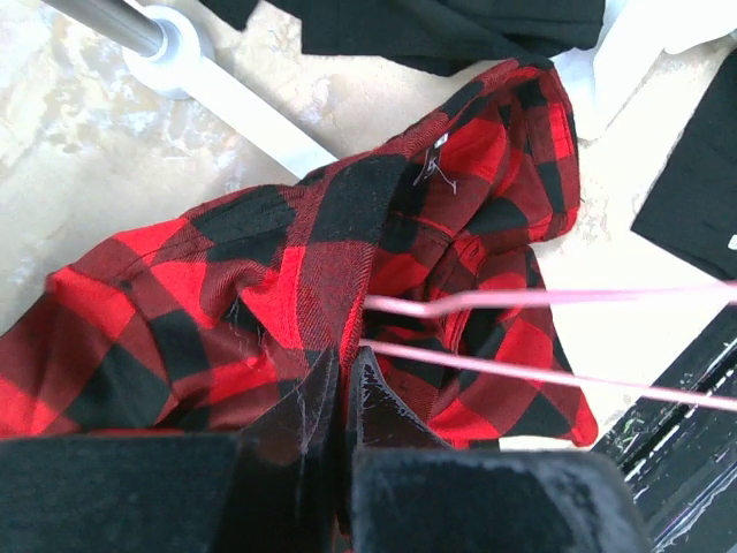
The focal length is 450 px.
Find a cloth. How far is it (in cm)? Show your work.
Pixel: (439, 37)
Edges: (302, 37), (598, 37)
Apparent size = 598 - 302 = 296 px
True size: about 20.5 cm
Distance from the camera = focal length * true size / apparent size = 450 * 20.5 / 296 = 31.2 cm
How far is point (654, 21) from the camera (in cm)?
28.6
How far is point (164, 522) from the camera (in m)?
0.029
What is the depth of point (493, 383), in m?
0.290
